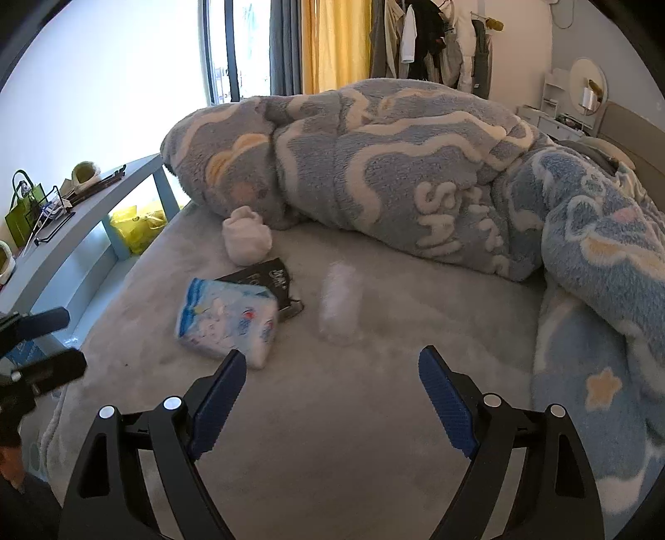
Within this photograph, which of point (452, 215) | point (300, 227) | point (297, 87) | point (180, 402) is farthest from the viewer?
point (297, 87)

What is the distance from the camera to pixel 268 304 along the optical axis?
0.588ft

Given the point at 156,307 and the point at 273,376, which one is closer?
the point at 273,376

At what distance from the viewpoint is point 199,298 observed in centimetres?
17.6

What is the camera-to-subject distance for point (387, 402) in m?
0.15

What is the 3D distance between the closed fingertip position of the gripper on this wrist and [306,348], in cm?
6.0

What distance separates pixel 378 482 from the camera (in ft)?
0.37

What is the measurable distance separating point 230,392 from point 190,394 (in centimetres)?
1.9

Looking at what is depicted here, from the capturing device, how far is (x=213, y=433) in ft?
0.23

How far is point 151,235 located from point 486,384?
1.34 metres

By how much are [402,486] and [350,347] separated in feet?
0.36

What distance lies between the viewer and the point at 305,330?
0.646 ft

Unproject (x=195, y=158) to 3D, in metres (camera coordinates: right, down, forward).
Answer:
(-0.148, -0.133, 0.226)

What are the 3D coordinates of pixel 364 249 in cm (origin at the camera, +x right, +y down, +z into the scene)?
(3.6, -3.3, 27.3)

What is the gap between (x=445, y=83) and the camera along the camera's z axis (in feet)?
4.34

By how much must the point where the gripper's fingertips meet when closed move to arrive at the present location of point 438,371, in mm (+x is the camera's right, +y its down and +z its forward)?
(41, -1, -39)

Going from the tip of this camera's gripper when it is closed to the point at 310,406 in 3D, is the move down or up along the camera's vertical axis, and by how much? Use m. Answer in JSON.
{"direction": "down", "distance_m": 0.045}

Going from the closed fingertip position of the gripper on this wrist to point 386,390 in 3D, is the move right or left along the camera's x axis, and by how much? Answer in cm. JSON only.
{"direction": "right", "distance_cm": 3.6}

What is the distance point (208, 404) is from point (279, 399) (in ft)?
0.29

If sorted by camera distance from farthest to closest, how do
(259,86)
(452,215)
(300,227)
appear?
(259,86)
(300,227)
(452,215)

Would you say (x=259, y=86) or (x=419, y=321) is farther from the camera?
(x=259, y=86)

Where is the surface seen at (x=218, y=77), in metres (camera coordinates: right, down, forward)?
(-0.999, -1.794, 1.547)

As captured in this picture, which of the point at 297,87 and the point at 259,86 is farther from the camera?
the point at 259,86

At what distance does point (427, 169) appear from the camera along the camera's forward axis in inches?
8.70

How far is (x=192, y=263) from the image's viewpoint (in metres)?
0.25

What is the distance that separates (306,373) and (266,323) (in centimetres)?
4.5

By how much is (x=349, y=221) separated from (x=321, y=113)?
133 millimetres
